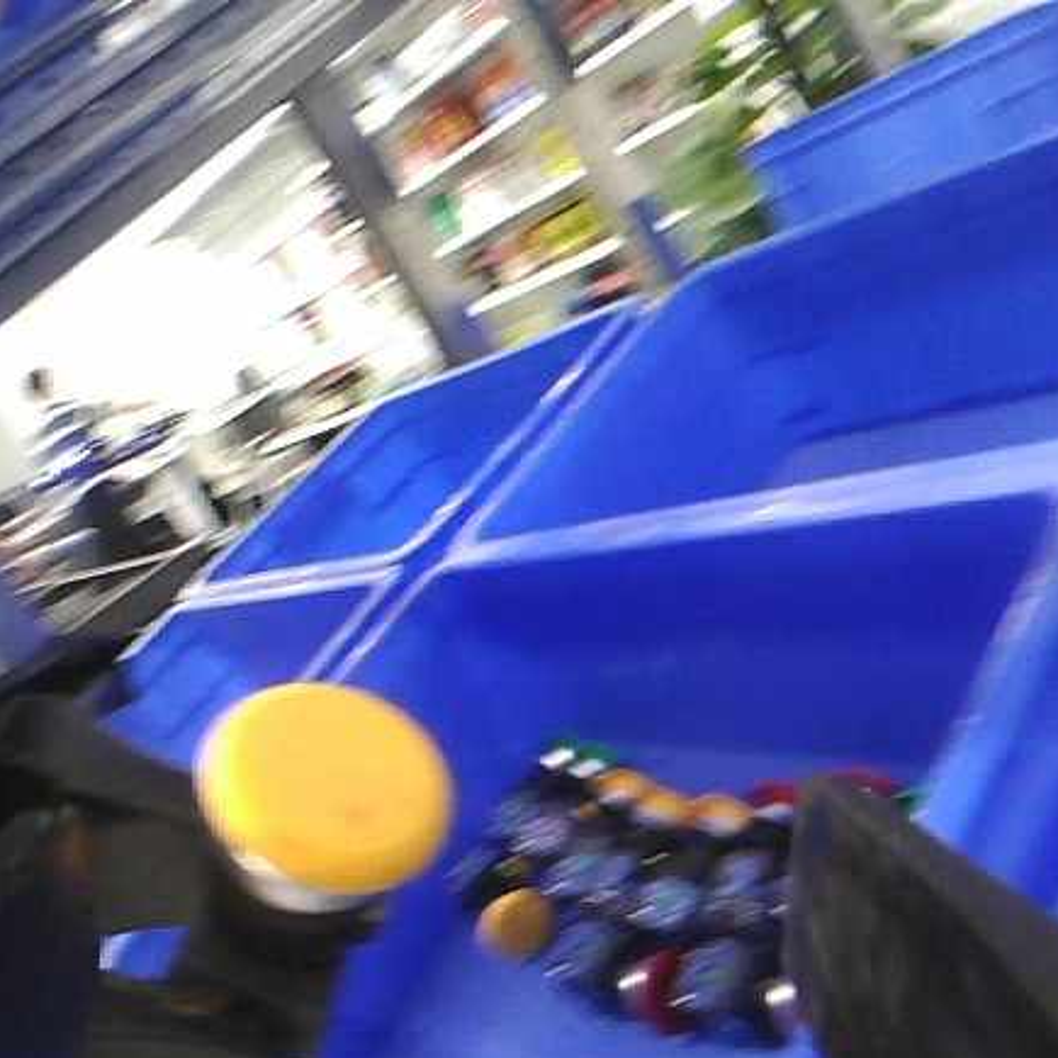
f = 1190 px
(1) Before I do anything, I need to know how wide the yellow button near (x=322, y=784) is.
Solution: About 3.8 centimetres, judging by the image.
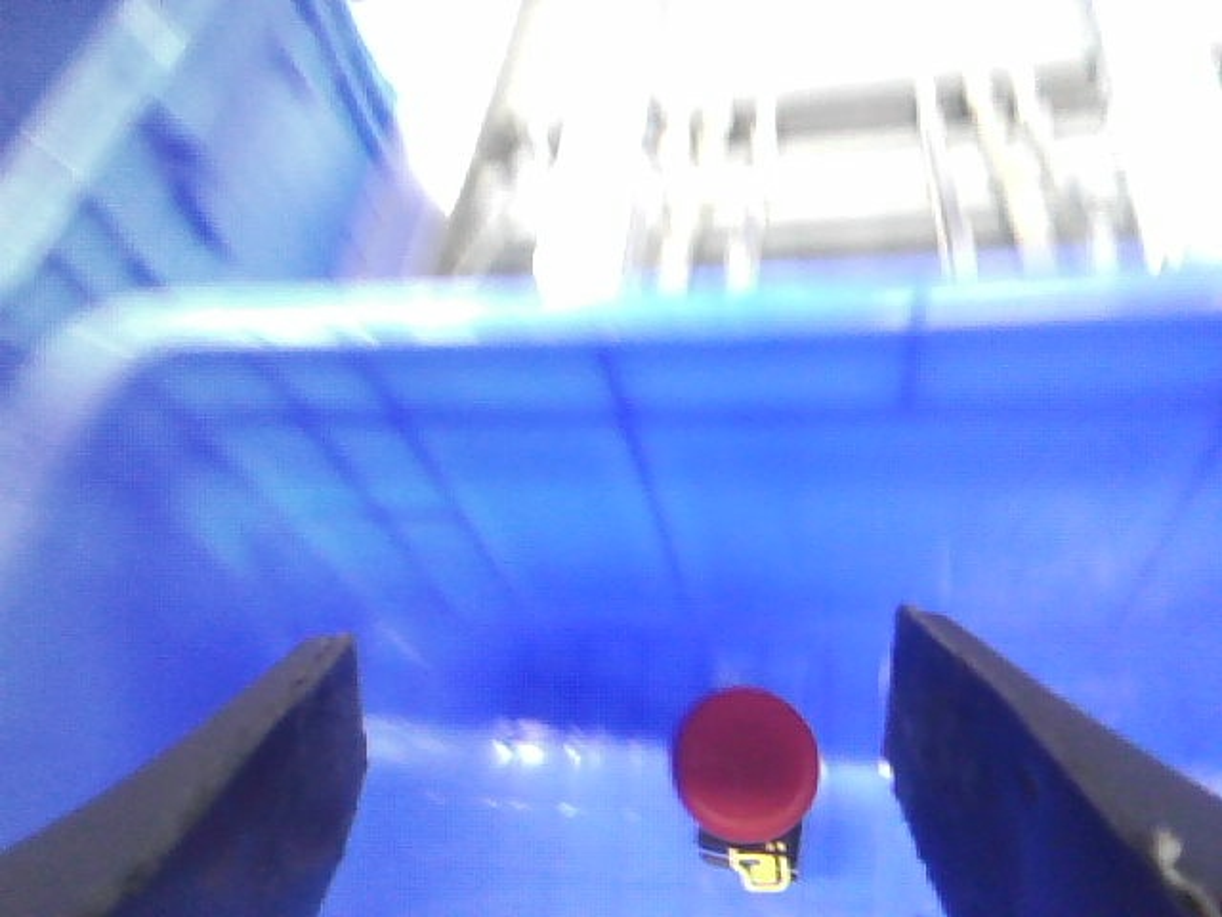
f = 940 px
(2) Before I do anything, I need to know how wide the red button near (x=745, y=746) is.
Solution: About 3.7 centimetres, judging by the image.
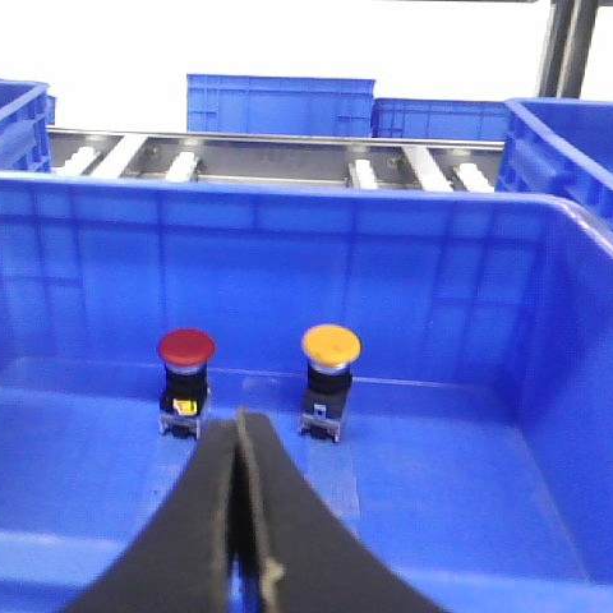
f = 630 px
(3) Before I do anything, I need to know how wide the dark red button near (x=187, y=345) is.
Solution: About 3.8 centimetres, judging by the image.
